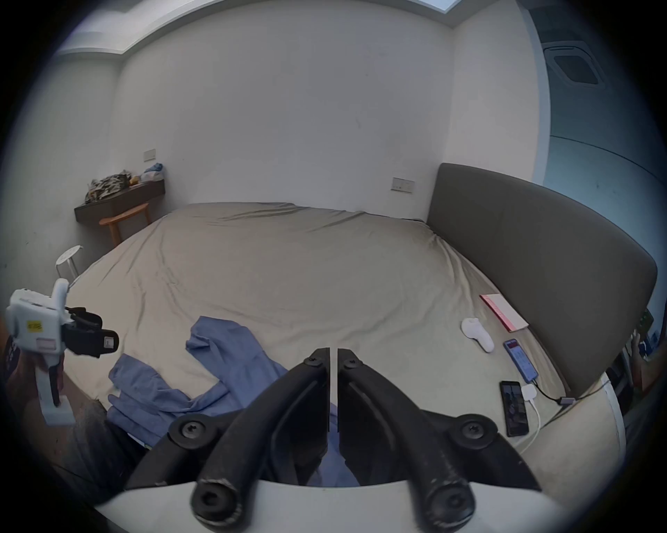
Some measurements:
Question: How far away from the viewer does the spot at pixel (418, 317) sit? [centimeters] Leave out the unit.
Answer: 54.2

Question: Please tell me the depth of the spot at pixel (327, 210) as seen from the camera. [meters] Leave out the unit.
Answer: 1.387

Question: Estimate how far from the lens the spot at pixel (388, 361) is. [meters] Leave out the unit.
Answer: 0.407

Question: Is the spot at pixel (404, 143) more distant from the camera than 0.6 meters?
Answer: Yes.

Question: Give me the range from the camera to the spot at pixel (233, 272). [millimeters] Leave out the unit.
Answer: 621

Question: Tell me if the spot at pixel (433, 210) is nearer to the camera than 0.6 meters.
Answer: No.

